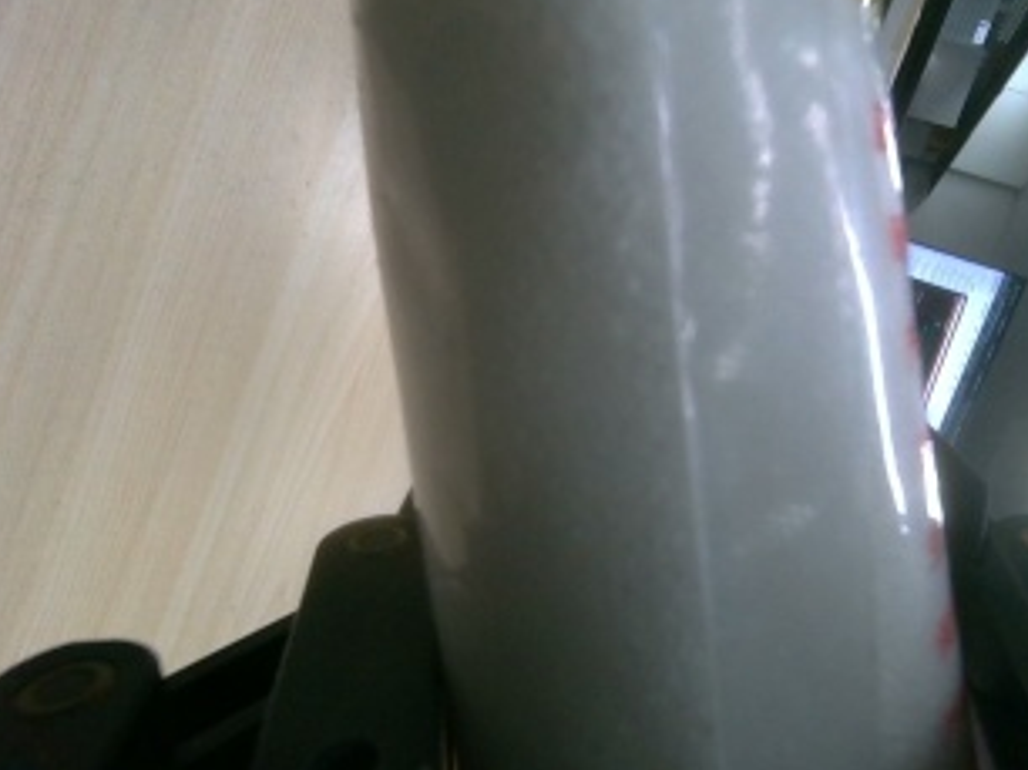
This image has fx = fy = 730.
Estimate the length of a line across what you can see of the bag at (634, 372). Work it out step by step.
Actual size: about 4.5 cm
Edges: (404, 402), (910, 337)
Size in pixels = sqrt((910 - 404)^2 + (402 - 337)^2) = 510 px
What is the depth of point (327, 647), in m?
0.062
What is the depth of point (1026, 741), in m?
0.061
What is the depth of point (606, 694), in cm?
5.7
